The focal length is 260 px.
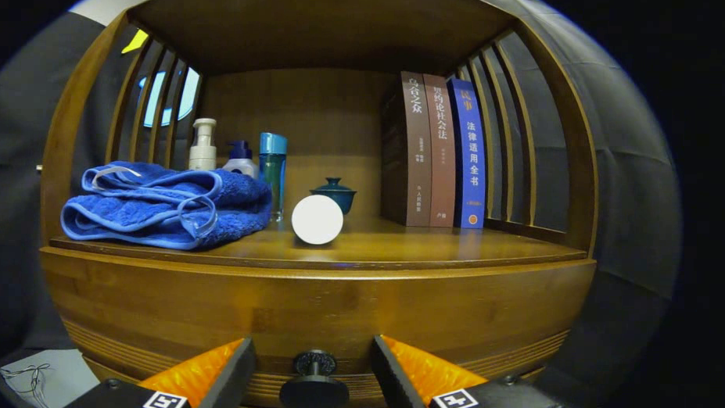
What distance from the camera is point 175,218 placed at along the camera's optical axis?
0.447 feet

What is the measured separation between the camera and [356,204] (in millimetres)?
505

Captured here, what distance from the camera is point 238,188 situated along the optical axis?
195 mm

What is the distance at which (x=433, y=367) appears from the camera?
0.303 feet

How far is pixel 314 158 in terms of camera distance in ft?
1.591

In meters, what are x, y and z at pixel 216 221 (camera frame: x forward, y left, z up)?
(0.146, 0.094, -0.011)

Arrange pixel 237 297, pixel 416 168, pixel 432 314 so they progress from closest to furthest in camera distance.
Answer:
pixel 237 297 → pixel 432 314 → pixel 416 168

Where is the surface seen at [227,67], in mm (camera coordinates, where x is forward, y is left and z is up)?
(419, 263, 353)

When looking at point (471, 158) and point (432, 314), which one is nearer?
point (432, 314)

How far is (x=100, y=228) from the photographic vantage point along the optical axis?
0.401 feet

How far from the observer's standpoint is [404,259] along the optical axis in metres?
0.153

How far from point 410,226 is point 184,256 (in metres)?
0.274

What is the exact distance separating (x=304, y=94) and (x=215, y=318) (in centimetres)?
49.8

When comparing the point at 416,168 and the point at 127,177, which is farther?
the point at 416,168

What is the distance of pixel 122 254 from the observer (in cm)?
11.4

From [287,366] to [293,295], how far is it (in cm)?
5.8

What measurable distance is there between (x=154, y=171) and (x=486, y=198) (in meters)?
0.442
